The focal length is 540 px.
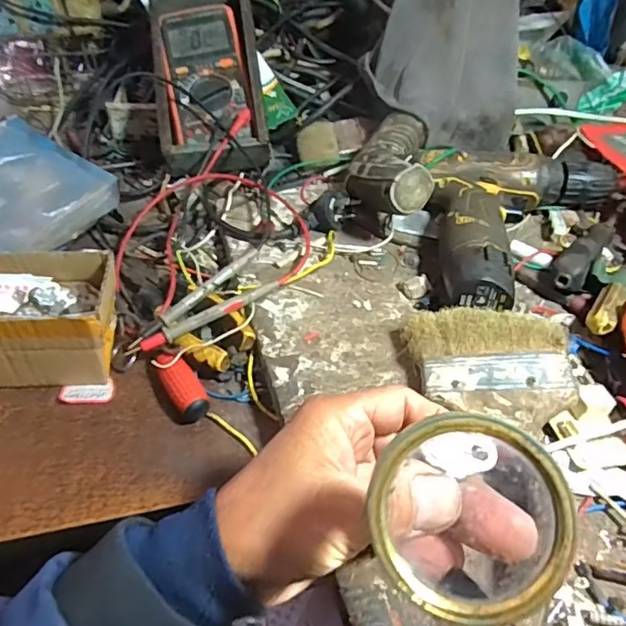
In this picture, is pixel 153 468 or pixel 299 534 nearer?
pixel 299 534

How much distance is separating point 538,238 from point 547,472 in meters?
0.36

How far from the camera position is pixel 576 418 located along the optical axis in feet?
1.15

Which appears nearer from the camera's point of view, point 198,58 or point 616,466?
point 616,466

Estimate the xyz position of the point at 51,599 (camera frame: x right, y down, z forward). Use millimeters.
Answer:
(-113, 123, 228)

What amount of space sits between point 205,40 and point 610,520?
0.55 meters

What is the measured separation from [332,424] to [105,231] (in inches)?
13.61

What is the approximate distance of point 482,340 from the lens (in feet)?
1.20

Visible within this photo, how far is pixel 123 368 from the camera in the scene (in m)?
0.40

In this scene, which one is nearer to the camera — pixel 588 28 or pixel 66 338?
pixel 66 338

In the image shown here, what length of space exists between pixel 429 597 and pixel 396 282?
0.952ft

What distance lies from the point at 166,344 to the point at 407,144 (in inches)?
11.64

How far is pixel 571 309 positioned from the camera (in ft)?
1.40

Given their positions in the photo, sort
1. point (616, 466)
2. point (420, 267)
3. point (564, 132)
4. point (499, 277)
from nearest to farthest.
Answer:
1. point (616, 466)
2. point (499, 277)
3. point (420, 267)
4. point (564, 132)

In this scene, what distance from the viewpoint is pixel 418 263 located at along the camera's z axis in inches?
18.05

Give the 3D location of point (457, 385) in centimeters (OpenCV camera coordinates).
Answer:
(9.2, 4.6, 34.8)

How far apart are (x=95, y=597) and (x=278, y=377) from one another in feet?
0.58

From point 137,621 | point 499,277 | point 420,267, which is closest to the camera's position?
point 137,621

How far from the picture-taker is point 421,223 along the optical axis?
500 millimetres

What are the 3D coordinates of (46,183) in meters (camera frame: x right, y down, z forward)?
(-0.255, -0.124, 0.505)

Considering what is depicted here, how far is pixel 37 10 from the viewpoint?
22.73 inches

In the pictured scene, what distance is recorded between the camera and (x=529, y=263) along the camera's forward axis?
1.517 feet

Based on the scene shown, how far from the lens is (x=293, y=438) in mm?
255
